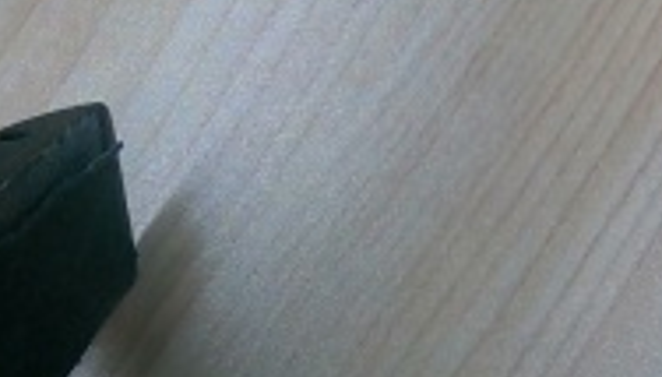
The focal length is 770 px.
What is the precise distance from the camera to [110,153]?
0.084 metres

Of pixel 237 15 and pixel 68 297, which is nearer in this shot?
pixel 68 297

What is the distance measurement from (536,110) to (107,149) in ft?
0.176

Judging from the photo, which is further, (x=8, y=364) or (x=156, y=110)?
(x=156, y=110)

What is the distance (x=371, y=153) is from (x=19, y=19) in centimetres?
5.6

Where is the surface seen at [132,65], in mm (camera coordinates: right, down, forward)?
(-27, -17, 111)

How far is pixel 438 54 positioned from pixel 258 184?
30 mm

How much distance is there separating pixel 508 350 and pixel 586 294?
0.039 ft

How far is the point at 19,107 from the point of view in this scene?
11.1 cm

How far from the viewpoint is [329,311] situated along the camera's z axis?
96mm

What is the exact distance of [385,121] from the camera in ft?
0.337

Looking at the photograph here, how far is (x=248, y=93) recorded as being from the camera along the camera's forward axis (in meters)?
0.107

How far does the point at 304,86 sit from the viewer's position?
0.349 ft

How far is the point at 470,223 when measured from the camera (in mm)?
97

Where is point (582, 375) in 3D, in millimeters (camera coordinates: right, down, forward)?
(30, 22, 89)

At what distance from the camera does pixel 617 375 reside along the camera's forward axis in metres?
0.088

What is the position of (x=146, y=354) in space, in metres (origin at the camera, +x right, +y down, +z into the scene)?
(-0.022, 0.020, 0.098)

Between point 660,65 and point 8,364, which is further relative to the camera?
point 660,65

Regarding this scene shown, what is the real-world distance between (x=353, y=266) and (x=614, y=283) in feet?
0.107

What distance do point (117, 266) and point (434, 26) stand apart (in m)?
0.052

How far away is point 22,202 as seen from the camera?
71 millimetres
